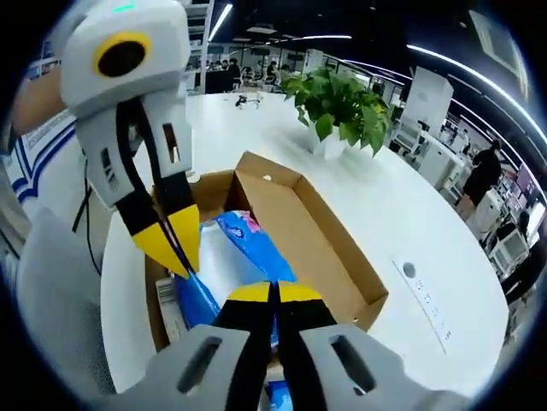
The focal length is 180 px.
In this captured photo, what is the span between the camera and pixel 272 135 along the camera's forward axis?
670mm

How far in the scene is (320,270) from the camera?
0.232 meters

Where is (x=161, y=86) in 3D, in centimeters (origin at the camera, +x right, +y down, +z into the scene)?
(-6.9, -7.1, 7.7)

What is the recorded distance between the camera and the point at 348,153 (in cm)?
65.6

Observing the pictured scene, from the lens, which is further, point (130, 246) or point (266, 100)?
point (266, 100)

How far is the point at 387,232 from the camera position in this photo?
1.212 ft

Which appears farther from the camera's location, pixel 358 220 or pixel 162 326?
pixel 358 220

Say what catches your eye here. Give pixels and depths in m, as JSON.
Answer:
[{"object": "small round inset", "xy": [408, 271], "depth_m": 0.292}, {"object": "large white round table", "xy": [402, 214], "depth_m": 0.428}, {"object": "shoe box", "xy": [299, 240], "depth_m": 0.258}, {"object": "potted plant", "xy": [338, 98], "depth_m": 0.412}, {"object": "pack", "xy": [231, 261], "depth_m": 0.129}, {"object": "small white carton", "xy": [168, 308], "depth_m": 0.151}]

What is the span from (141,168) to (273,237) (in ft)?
1.529

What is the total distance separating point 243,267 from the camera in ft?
0.418

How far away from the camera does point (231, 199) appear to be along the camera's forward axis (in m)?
0.337

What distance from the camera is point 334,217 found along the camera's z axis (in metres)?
0.313

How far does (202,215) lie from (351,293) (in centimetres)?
30.0

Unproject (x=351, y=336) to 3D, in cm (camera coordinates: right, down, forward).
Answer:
(2.8, 4.9, 4.7)

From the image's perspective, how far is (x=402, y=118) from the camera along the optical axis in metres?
2.277

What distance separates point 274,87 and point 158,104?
5773 millimetres

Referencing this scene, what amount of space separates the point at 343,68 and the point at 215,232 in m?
7.000

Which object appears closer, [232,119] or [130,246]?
[130,246]
